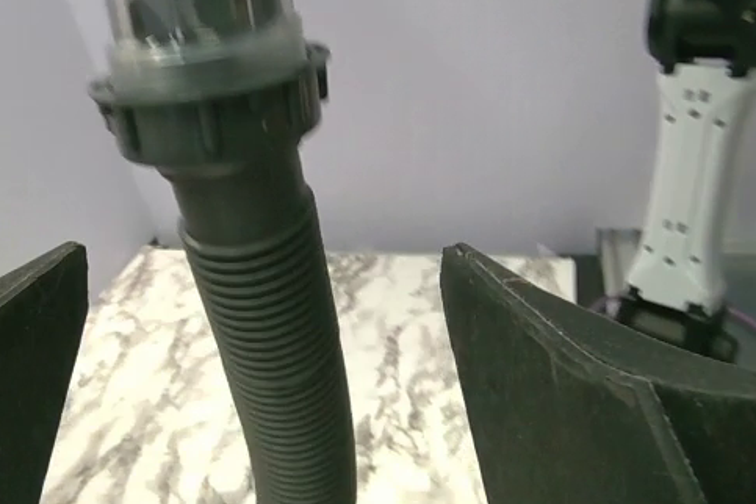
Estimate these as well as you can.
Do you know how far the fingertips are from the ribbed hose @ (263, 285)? approx. 1.3 inches
